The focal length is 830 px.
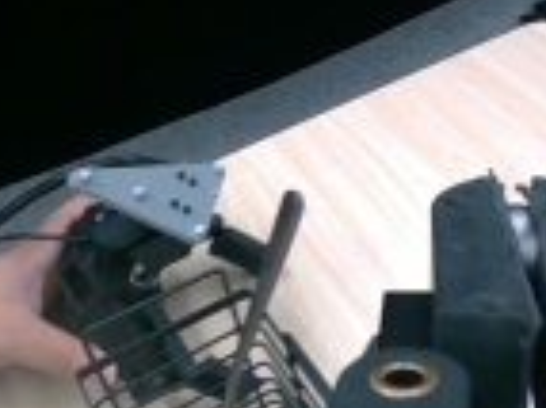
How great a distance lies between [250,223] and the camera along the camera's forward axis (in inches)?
23.54

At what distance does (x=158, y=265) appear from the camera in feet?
1.538

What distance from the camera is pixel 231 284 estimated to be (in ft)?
1.839

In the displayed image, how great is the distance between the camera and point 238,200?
0.617 meters

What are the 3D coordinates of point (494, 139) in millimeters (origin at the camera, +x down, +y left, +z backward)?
(-50, -170, -618)

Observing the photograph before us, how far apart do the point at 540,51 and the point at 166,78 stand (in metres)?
0.781

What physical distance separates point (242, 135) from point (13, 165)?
395 mm

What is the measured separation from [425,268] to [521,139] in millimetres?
148

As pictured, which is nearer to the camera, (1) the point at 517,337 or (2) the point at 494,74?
(1) the point at 517,337

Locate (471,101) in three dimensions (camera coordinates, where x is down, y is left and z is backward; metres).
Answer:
(-0.083, -0.161, -0.654)

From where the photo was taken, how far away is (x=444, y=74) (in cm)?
68.3

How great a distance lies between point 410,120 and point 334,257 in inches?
5.89

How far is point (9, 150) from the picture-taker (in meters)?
1.310

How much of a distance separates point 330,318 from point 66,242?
0.530 ft

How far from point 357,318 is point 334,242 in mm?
68

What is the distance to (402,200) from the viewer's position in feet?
1.931

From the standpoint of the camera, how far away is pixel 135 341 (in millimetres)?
452

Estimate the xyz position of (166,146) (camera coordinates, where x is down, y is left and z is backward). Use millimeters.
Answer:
(-103, 180, -1545)

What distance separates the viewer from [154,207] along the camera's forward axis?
43.1 cm
